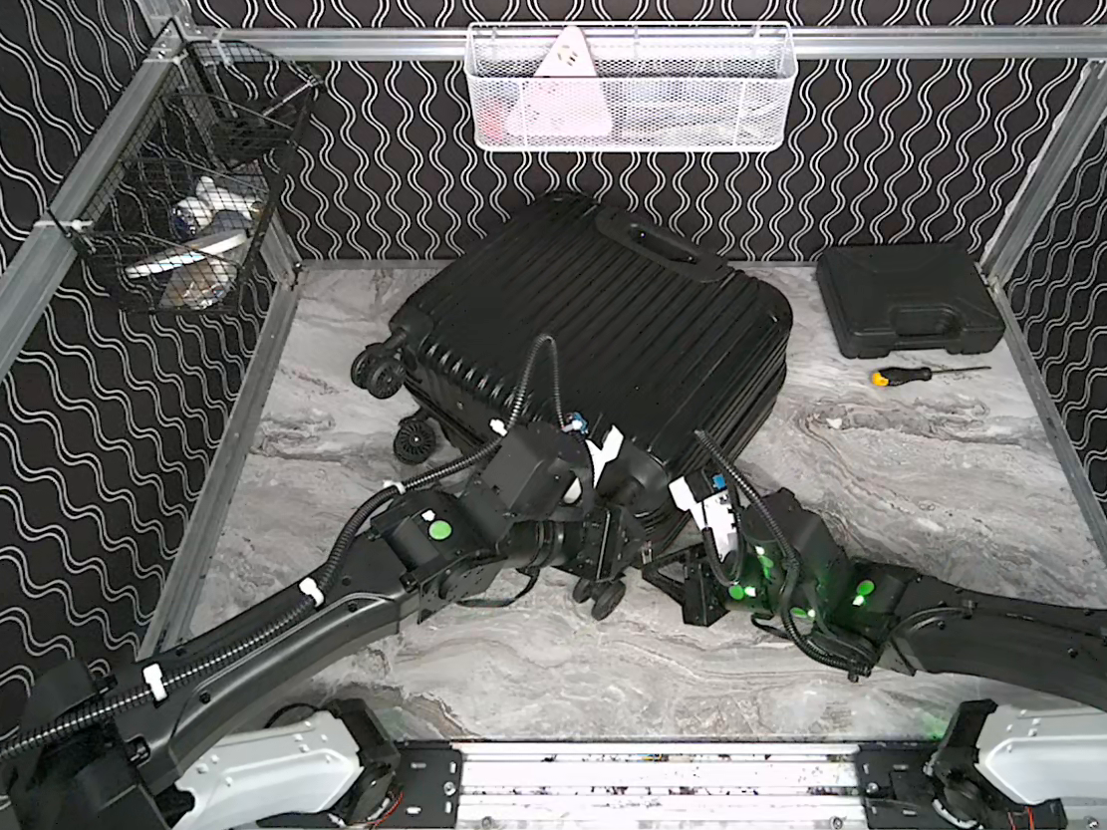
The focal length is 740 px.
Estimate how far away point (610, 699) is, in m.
0.814
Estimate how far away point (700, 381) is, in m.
0.806
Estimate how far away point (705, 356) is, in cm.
82.6
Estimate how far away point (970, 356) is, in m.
1.103
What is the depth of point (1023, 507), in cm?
96.0
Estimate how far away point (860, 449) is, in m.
1.010
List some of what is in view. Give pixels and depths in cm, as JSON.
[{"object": "silver items in mesh basket", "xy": [206, 227], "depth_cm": 86.8}, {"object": "yellow black screwdriver", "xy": [880, 377], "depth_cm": 106.4}, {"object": "black wire mesh basket", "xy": [168, 219], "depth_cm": 85.9}, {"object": "aluminium base rail", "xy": [606, 792], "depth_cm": 76.6}, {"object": "black plastic tool case", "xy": [876, 299], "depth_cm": 111.6}, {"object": "pink triangle card", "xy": [565, 98], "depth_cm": 87.5}]
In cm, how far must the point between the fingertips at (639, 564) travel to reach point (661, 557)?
4.0
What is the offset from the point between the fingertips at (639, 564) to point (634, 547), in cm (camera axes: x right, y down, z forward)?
-0.8, -3.8, -7.2
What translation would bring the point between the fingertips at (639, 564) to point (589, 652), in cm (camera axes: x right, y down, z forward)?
-5.4, 11.4, 4.8
